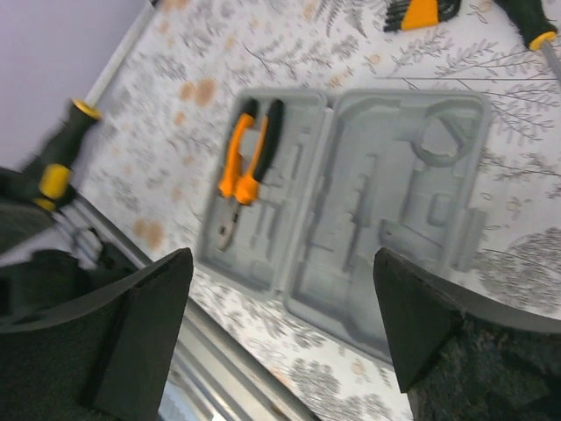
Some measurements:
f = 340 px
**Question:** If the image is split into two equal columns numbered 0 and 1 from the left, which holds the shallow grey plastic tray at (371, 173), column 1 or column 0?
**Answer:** column 1

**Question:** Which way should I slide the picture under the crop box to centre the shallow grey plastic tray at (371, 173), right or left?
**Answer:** left

